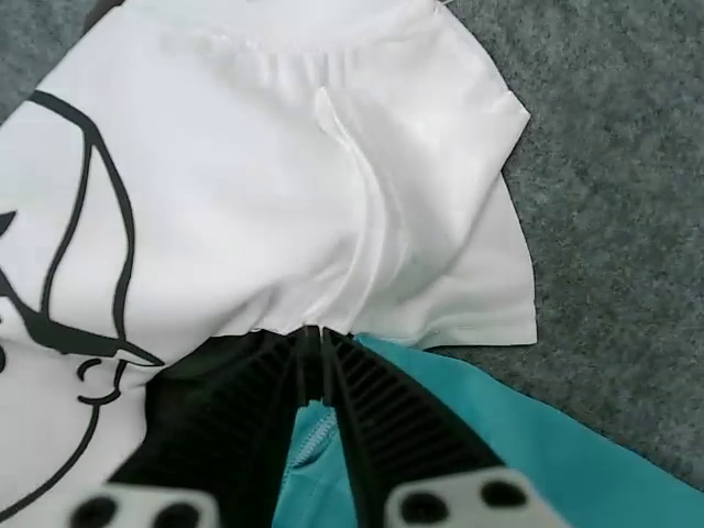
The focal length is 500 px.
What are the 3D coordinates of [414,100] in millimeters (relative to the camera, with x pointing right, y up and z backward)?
(25, 52, -167)

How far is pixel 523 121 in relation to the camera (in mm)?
183

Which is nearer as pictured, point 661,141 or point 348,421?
point 348,421

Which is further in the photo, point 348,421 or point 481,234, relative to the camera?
point 481,234

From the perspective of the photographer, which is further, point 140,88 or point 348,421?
point 140,88

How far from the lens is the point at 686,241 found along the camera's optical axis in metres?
0.20

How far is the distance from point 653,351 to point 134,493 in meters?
0.20

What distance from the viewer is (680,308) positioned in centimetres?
19.7

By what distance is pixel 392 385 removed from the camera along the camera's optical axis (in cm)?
9.7

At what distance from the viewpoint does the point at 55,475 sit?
0.18m

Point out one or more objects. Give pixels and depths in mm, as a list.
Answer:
- white shirt (276, 165): 161 mm

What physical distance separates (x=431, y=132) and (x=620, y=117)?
0.08 meters

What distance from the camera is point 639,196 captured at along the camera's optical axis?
19.1cm

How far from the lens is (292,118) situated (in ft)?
0.54

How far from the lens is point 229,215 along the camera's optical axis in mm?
160

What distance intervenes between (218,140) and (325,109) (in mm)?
36

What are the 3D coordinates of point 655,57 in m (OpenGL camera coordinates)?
(0.117, 0.074, -0.185)

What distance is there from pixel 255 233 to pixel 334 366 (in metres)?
0.07
